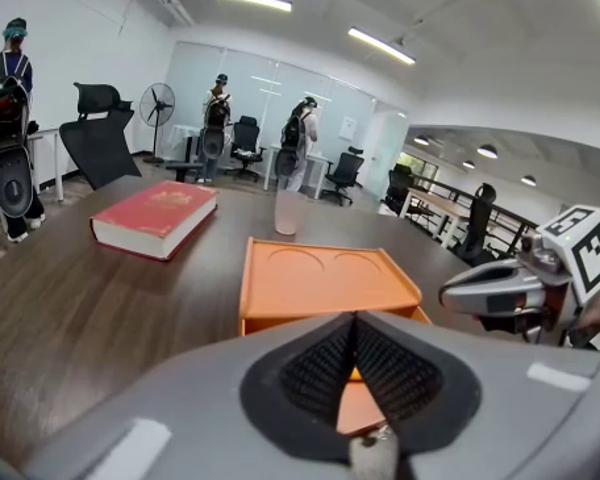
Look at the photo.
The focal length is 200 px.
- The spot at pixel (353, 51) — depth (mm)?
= 2835
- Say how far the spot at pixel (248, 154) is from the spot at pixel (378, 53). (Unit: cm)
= 340.8
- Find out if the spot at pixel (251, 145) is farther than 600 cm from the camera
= no
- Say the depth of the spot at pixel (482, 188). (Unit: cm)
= 130.2
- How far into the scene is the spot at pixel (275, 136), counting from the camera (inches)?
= 145.2
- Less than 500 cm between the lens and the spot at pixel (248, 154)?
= yes
